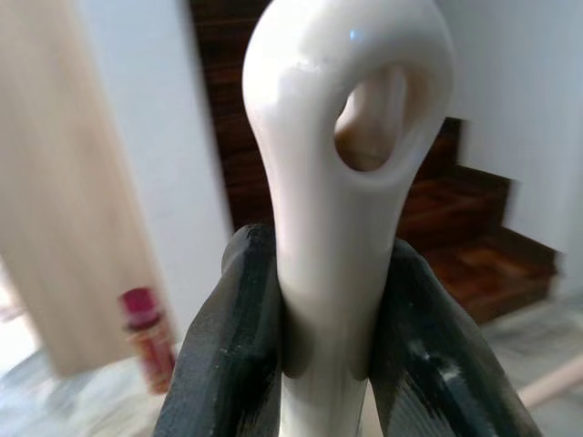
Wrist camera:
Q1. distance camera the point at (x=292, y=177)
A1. approximately 0.056 m

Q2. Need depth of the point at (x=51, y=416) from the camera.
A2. approximately 0.988 m

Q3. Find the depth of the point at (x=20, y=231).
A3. approximately 0.930 m

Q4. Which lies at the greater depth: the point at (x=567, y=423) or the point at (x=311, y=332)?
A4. the point at (x=567, y=423)

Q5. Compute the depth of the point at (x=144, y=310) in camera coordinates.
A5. approximately 0.950 m

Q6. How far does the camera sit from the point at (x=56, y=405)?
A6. approximately 1.019 m

